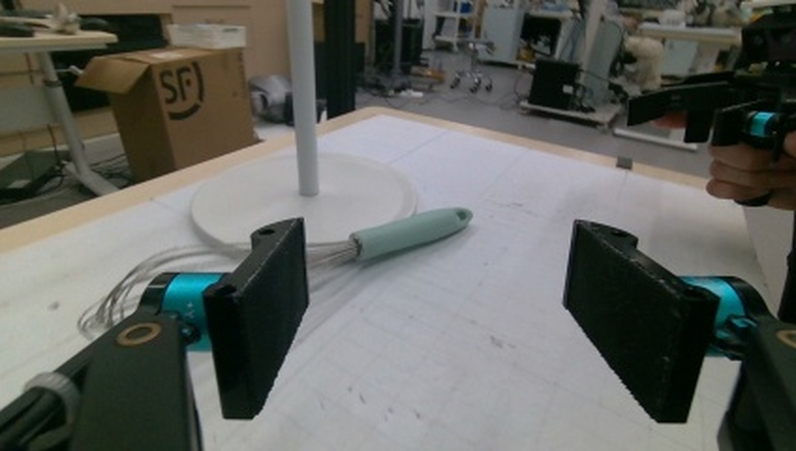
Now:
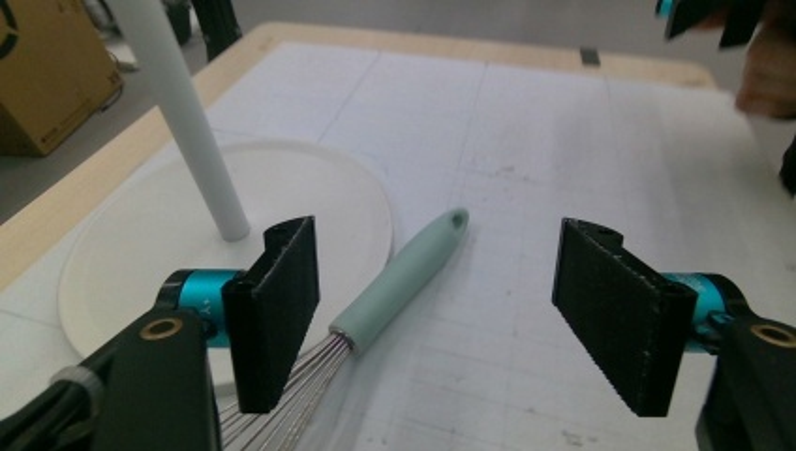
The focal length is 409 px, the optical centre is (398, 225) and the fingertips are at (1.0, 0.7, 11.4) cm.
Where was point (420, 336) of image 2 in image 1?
[410, 269]
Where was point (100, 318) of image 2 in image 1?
[214, 215]
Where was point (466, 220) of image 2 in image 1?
[469, 218]
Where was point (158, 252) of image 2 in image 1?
[257, 194]
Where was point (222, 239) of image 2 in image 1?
[299, 194]
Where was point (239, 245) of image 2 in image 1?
[309, 199]
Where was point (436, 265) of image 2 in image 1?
[438, 236]
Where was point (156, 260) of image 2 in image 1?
[254, 197]
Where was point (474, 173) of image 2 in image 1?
[489, 202]
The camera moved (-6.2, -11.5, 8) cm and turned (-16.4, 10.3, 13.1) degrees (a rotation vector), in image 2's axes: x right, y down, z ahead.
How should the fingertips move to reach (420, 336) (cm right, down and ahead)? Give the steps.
Same point in image 1: (410, 269)
Lens distortion: small
With the camera's turn undone = (410, 269) rotated by (16.4, -10.3, -13.1) degrees = (332, 156)
Shift in y = 156 − 336 = -180 px
Pixels from centre = 156 − 225 = -69 px
Depth = (focal length × move down − pixels from centre × move ahead) / shift = (409 × (-11.5) − (-69) × 8) / (-180) = (-4703.5 − (-552)) / (-180) = -4151.5 / (-180) = 23.1 cm
Right of the camera = (x − centre x) × depth / focal length = (420 − 398) × 23.1 / 409 = 1.2 cm
Down from the camera = (y − centre y) × depth / focal length = (336 − 225) × 23.1 / 409 = 6.3 cm
From the fingertips = (right, down, depth) − fingertips = (1.2, 6.3, 23.1) − (1.0, 0.7, 11.4) = (0.2, 5.6, 11.7) cm
Is that point where the fingertips would close? no
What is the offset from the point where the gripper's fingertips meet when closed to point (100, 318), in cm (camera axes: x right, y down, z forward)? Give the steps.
Same point in image 1: (214, 215)
Lens distortion: small
With the camera's turn undone = (214, 215) rotated by (16.4, -10.3, -13.1) degrees = (96, 146)
Shift in y = 146 − 318 = -172 px
Pixels from centre = 146 − 225 = -79 px
Depth = (focal length × move down − pixels from centre × move ahead) / shift = (409 × (-11.5) − (-79) × 8) / (-172) = (-4703.5 − (-632)) / (-172) = -4071.5 / (-172) = 23.7 cm
Right of the camera ≈ -17.5 cm
Down from the camera ≈ 5.4 cm
From the fingertips = (right, down, depth) − fingertips = (-17.5, 5.4, 23.7) − (1.0, 0.7, 11.4) = (-18.5, 4.7, 12.3) cm
Is that point where the fingertips would close? no
